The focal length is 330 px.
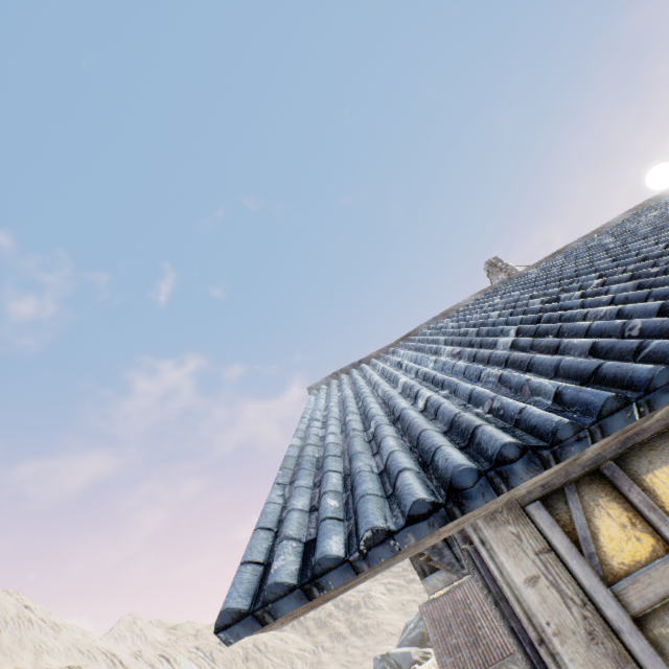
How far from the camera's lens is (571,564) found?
4.54 feet

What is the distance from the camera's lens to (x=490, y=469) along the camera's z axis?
1.19 metres

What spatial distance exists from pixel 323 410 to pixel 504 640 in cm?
1982

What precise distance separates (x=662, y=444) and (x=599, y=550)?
0.58 metres

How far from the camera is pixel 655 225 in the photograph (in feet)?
12.1

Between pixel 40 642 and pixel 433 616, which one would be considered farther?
pixel 40 642

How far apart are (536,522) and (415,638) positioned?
4249cm

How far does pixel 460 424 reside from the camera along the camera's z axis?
155cm

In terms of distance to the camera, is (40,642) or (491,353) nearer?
(491,353)

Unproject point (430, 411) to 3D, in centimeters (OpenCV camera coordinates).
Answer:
(58, 46, 202)

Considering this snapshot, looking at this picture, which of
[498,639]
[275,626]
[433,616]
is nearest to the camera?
[275,626]

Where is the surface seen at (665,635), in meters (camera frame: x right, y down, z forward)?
(1.21, 1.10, 1.22)

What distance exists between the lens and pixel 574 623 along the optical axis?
4.31 ft

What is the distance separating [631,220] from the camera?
511 centimetres

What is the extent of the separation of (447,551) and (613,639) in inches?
59.7

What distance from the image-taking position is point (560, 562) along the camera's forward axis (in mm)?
1424

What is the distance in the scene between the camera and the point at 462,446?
4.73ft

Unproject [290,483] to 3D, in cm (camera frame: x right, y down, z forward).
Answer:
(-28, 95, 213)

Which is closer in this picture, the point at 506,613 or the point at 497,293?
the point at 506,613

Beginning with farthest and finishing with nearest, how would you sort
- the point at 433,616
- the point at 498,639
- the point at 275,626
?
the point at 433,616 → the point at 498,639 → the point at 275,626

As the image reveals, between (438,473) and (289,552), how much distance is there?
0.65 metres

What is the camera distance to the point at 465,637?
16.8m

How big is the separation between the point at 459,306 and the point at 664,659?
491 cm
